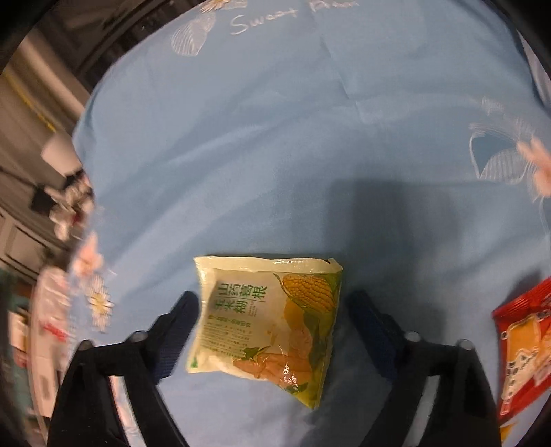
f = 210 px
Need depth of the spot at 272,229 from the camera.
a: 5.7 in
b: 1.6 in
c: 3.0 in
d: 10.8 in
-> a
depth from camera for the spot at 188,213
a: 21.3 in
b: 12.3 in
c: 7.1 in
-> c
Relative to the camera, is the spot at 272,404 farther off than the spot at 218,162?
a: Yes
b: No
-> b
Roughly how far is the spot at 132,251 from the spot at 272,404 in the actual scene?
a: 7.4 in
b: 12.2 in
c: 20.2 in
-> a
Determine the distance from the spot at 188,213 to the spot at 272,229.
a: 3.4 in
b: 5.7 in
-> a
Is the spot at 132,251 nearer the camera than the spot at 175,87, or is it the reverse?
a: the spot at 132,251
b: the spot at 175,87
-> a
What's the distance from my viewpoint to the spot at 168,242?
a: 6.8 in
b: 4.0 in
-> a
